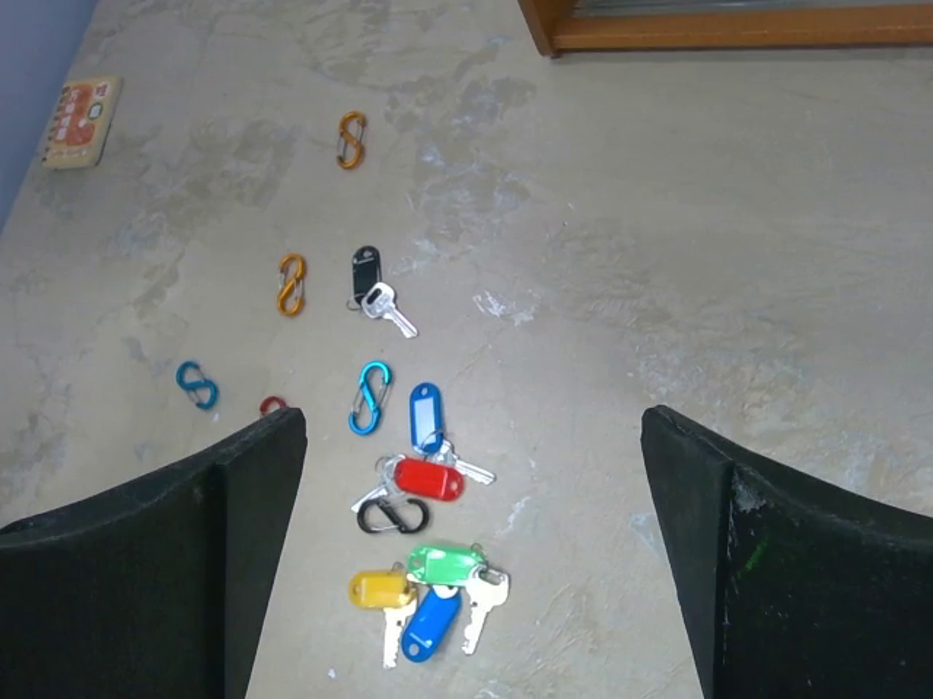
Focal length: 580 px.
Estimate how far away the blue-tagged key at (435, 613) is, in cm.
33.1
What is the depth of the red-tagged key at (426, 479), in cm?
39.5
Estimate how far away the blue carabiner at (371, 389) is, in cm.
40.4
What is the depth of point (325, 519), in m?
0.39
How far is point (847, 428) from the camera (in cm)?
28.9
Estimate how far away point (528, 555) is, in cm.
33.6
